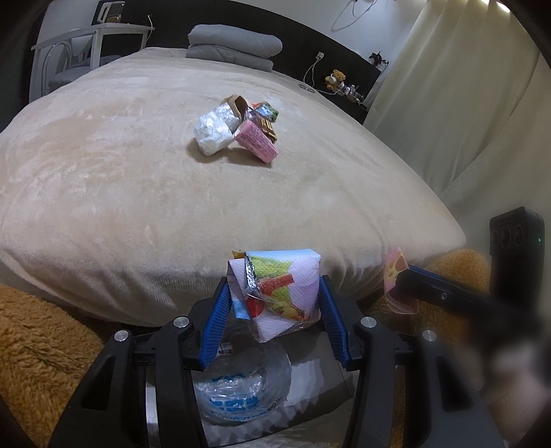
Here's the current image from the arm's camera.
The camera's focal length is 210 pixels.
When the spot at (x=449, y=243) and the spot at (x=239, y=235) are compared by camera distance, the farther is the spot at (x=449, y=243).
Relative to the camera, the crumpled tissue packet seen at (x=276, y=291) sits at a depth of 10.0 centimetres.
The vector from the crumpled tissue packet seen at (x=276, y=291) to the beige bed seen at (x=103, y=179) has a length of 21.4 centimetres.
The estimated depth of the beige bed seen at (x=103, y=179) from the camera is 16.8 centimetres.
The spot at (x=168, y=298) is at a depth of 18.3 centimetres.
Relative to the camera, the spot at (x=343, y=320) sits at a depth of 7.9 centimetres.
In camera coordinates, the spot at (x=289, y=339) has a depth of 60.8 centimetres.
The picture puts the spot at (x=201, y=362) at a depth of 6.1 centimetres.
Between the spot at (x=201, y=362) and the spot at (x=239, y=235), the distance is 15.5 centimetres.
